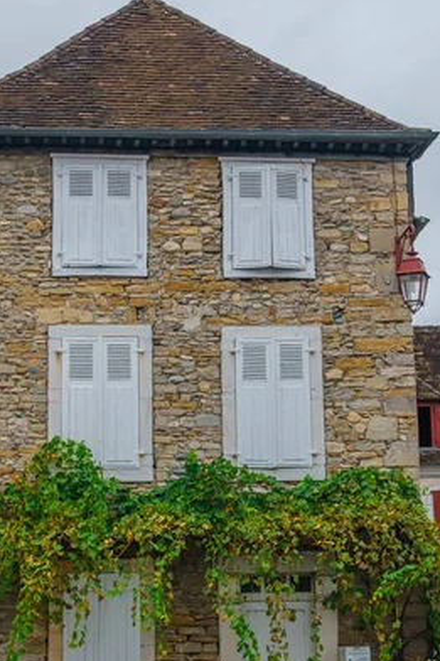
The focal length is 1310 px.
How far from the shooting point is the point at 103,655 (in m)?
12.5

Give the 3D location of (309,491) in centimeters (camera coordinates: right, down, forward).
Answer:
(86, 156, 1265)

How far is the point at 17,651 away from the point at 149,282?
385 cm

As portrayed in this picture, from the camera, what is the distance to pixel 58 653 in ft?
40.7

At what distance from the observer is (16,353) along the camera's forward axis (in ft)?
42.5

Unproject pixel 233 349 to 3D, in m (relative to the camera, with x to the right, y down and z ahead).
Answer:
(0.13, 0.19, 13.13)

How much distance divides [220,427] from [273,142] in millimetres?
3011

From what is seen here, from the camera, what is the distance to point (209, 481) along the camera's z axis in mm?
12446

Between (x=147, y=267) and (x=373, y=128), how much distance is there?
280 centimetres

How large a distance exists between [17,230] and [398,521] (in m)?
4.76

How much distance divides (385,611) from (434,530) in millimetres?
919

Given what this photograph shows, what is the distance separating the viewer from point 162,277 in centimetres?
1328

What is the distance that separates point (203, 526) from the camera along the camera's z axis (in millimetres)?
12106

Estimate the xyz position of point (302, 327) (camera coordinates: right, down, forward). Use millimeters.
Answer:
(834, -25, 13280)

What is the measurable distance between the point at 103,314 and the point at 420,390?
13.6 ft

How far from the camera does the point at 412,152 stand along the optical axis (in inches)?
545

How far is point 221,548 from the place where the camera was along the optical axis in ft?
39.8

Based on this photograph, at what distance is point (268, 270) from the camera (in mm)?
13373
